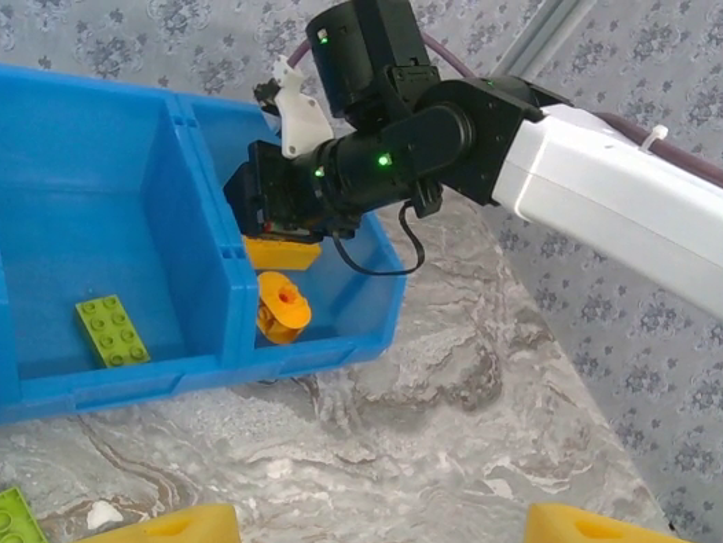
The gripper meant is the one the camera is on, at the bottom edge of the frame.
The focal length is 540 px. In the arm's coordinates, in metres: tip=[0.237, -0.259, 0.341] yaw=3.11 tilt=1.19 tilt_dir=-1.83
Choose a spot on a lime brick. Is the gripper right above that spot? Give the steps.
Lime brick: at (113, 331)
Spot straight below the gripper: below the image
Error right in the image ~ -0.068 m
Error up in the image ~ 0.225 m
Image right, in the arm's axes = (cos(yaw), sin(yaw)) = (cos(3.11), sin(3.11)) = (-1.000, 0.032)
Image up, in the arm's axes = (-sin(yaw), cos(yaw)) = (-0.032, -1.000)
Move = error right * image right + error up * image up = -0.068 * (-1.000, 0.032) + 0.225 * (-0.032, -1.000) = (0.061, -0.227) m
New position = tip + move = (0.237, -0.259) + (0.061, -0.227) = (0.298, -0.486) m
Distance to move = sqrt(0.061**2 + (-0.227)**2) = 0.235 m
Lined up (within 0.02 m)? 0.235 >= 0.02, so no
